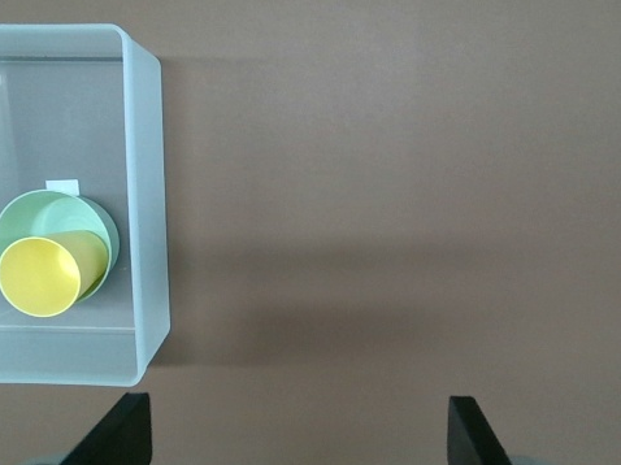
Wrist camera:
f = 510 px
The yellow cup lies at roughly 467mm from the camera.
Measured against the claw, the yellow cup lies left.
